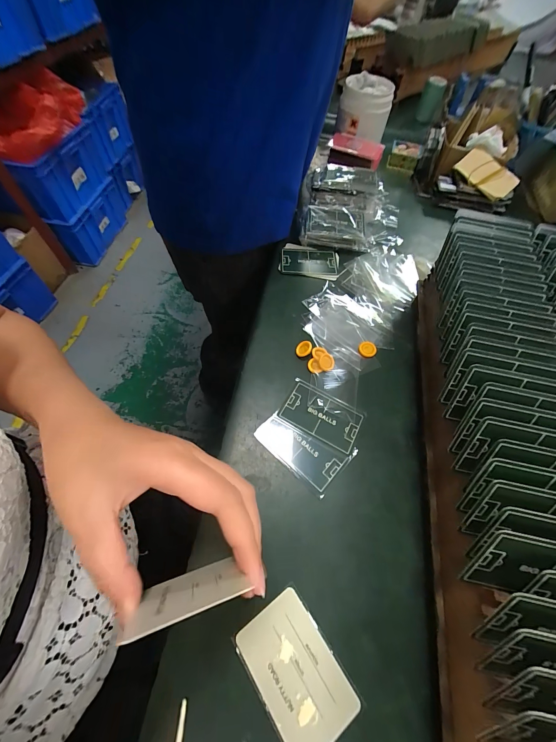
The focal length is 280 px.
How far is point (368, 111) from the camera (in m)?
0.492
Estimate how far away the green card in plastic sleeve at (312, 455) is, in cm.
28.5
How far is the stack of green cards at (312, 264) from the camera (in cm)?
42.2
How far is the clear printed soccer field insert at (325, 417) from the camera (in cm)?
30.1
